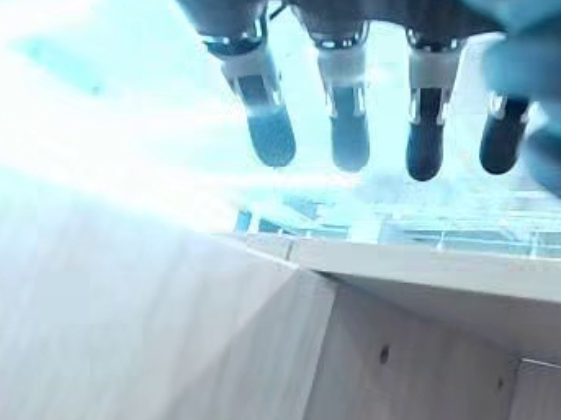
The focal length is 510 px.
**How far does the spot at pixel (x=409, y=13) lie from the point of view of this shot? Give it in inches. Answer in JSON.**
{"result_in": 4.3}

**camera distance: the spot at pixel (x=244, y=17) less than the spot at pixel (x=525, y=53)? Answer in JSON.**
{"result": false}

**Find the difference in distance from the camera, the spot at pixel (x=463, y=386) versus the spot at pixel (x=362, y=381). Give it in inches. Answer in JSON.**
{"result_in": 3.7}

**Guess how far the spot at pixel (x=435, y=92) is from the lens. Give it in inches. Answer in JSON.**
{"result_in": 6.5}

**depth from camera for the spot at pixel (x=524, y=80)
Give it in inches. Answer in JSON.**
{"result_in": 2.3}

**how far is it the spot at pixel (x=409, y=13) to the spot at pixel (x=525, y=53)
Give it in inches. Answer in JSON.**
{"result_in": 2.3}

